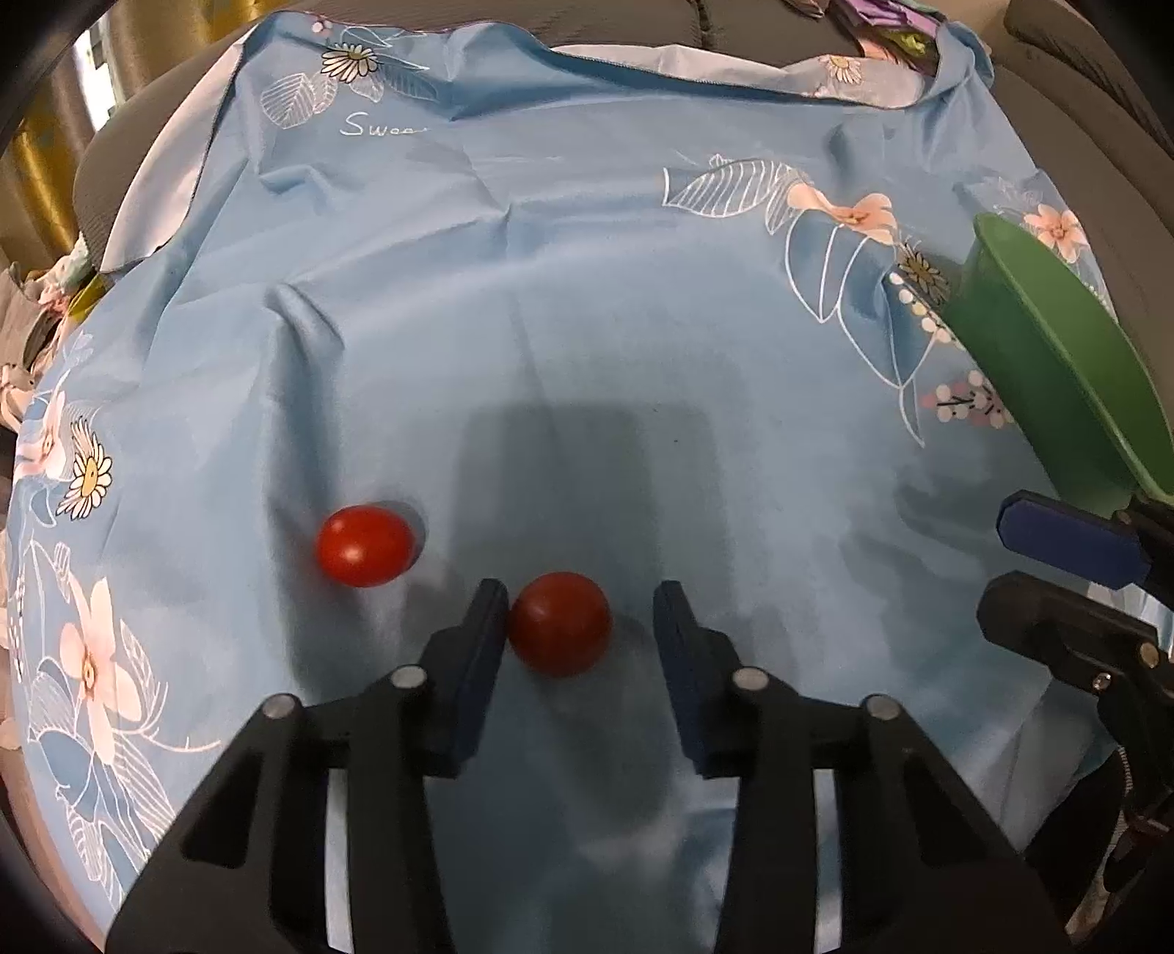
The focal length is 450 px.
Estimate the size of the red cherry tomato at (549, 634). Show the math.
Actual size ≈ 2.8 cm
Endpoints: (523, 661), (597, 587)
Size in pixels = sqrt((597 - 523)^2 + (661 - 587)^2) = 105 px
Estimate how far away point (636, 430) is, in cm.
16.0
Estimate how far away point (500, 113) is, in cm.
31.3
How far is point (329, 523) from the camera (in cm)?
11.9
